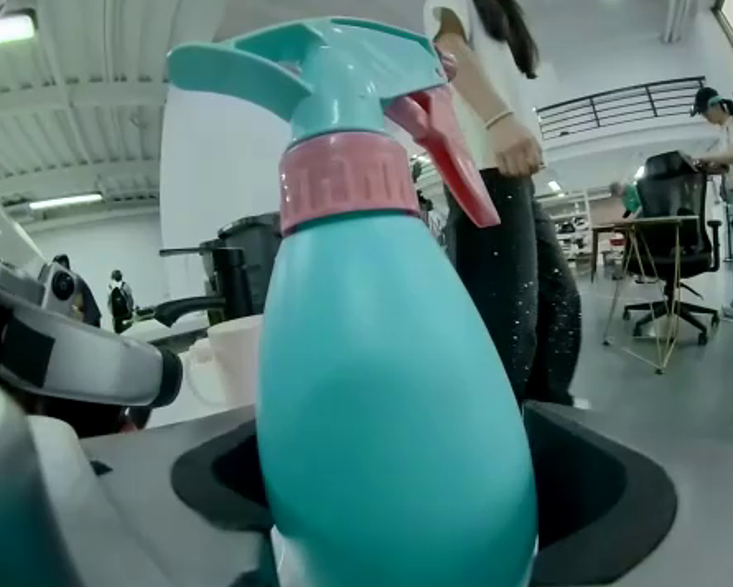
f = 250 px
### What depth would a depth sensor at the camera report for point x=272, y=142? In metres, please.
2.59 meters.

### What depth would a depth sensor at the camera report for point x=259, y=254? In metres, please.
1.55 meters.

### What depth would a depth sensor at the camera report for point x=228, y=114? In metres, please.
2.00 meters.

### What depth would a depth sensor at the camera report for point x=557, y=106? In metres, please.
3.54 meters.

